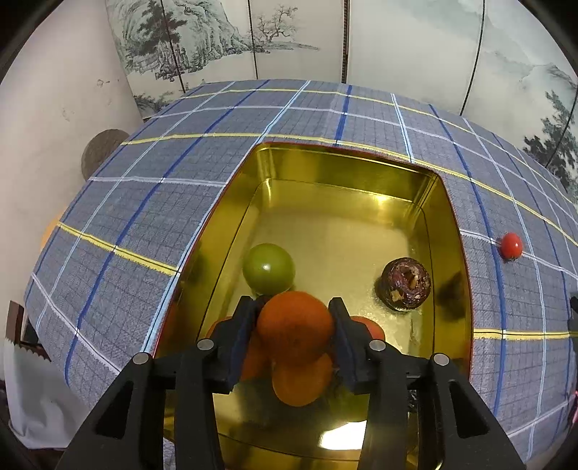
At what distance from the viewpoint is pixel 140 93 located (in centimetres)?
100.4

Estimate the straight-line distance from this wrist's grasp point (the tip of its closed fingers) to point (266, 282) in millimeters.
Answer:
20

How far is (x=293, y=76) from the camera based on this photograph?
76.7cm

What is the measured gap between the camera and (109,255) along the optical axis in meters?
0.19

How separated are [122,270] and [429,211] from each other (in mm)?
309

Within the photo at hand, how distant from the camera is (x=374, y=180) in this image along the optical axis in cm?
19.7

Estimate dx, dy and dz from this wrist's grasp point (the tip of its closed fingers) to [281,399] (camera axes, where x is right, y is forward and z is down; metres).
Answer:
(-0.005, -0.029, 0.051)

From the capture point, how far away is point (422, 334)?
0.14m

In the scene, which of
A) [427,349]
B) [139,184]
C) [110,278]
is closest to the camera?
[427,349]

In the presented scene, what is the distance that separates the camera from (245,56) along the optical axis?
2.563ft

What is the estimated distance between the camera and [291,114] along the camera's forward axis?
0.32 metres

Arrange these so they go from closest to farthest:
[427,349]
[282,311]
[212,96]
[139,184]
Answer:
[282,311]
[427,349]
[139,184]
[212,96]

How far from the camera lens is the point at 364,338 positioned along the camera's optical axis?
2.97 inches

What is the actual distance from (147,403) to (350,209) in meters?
0.20

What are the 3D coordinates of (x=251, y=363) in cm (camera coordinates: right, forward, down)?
(-2.0, 10.5, 6.3)

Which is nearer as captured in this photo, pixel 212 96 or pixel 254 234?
pixel 254 234

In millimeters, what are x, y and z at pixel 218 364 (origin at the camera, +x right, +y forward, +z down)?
(-24, 64, 40)

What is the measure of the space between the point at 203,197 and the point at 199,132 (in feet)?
0.55

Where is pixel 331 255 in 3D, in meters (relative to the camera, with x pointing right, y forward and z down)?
(0.034, 0.178, 0.008)

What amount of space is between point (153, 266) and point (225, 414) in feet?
0.47

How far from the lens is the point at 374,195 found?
8.26 inches

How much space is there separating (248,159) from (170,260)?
0.376ft

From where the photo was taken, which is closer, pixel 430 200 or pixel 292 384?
pixel 292 384

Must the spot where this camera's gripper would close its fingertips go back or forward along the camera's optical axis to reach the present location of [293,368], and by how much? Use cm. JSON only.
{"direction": "back", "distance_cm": 2.8}

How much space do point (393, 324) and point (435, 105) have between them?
2.952ft

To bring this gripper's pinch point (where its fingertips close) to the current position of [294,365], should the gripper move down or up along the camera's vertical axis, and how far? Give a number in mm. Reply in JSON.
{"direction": "down", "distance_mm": 26}
